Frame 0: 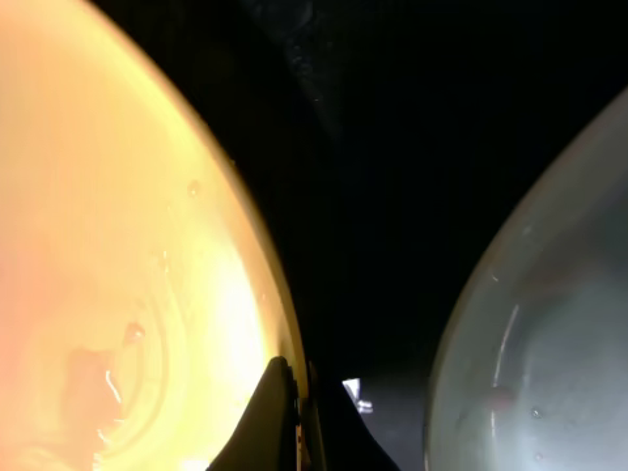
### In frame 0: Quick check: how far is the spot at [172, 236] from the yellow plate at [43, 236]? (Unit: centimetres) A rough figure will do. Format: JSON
{"answer_cm": 3}

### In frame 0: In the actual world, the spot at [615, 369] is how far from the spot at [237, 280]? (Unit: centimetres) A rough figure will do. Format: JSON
{"answer_cm": 8}

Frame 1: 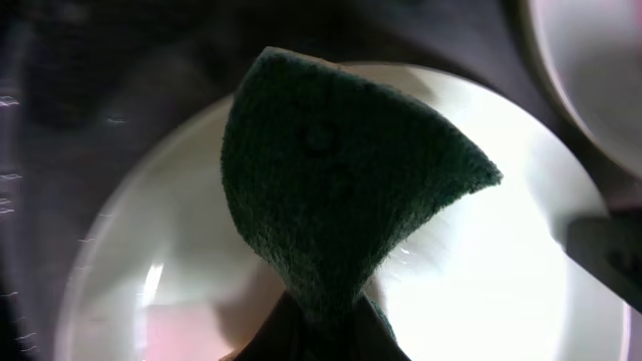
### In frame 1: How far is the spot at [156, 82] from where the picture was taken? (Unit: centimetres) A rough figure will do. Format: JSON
{"answer_cm": 11}

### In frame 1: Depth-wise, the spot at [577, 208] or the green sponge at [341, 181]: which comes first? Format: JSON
{"answer": "green sponge at [341, 181]"}

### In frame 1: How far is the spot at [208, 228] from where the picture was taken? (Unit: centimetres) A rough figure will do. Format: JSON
{"answer_cm": 11}

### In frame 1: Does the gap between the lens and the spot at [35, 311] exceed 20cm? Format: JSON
{"answer": false}

